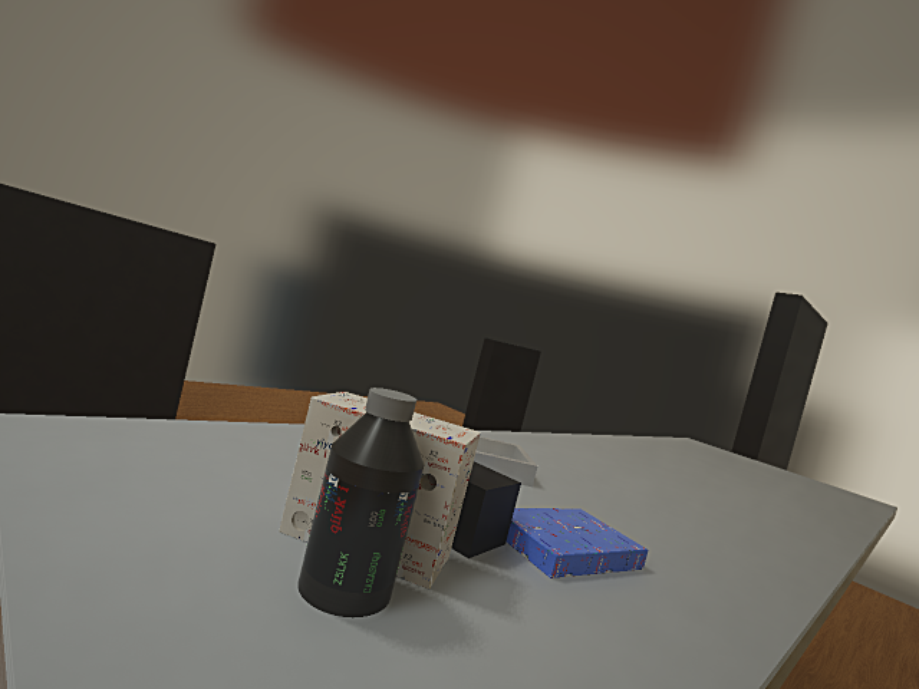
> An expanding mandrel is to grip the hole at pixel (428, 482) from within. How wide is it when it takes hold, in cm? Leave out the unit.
1
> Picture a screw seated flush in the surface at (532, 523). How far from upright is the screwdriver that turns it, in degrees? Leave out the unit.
0
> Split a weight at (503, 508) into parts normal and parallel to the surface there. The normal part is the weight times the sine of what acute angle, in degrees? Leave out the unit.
0
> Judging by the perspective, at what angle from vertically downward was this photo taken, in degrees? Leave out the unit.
88
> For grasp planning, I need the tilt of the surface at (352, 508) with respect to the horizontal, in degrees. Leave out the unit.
90
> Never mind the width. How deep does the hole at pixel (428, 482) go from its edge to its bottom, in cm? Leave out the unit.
2
